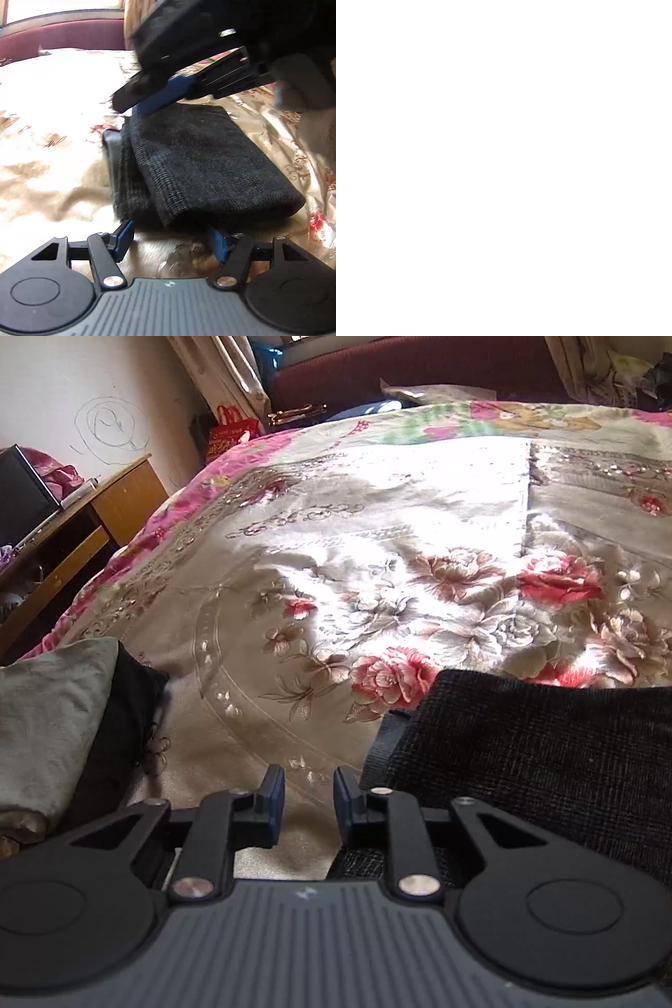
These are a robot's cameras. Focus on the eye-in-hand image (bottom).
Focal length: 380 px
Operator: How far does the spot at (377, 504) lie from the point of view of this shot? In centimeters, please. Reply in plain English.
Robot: Along the camera's viewing axis, the spot at (377, 504) is 53.7 centimeters out.
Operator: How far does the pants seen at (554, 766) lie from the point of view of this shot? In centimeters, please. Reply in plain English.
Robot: Along the camera's viewing axis, the pants seen at (554, 766) is 17.5 centimeters out.
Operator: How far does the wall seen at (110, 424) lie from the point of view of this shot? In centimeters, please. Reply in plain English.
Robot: Along the camera's viewing axis, the wall seen at (110, 424) is 150.8 centimeters out.
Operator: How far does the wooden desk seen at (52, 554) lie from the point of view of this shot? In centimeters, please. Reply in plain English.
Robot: Along the camera's viewing axis, the wooden desk seen at (52, 554) is 105.0 centimeters out.
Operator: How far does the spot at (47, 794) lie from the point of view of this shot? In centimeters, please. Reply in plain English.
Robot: Along the camera's viewing axis, the spot at (47, 794) is 23.4 centimeters out.
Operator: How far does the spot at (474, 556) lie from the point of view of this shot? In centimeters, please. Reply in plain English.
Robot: Along the camera's viewing axis, the spot at (474, 556) is 39.5 centimeters out.
